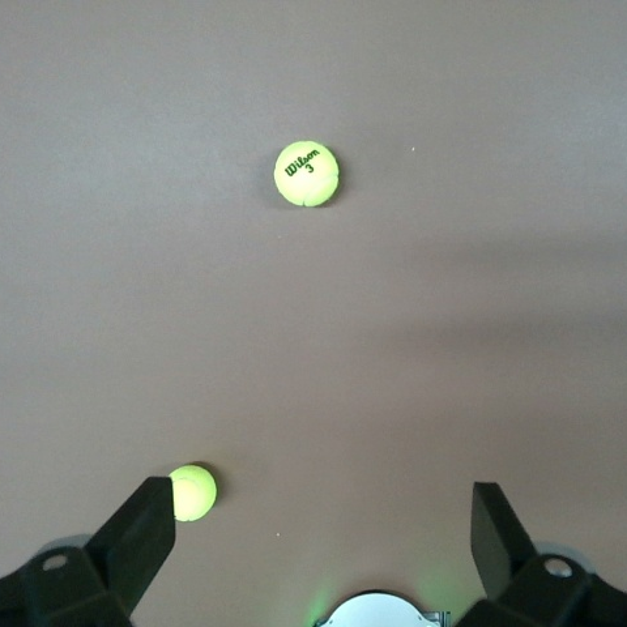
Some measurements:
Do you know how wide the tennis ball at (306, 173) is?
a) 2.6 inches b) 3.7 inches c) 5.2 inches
a
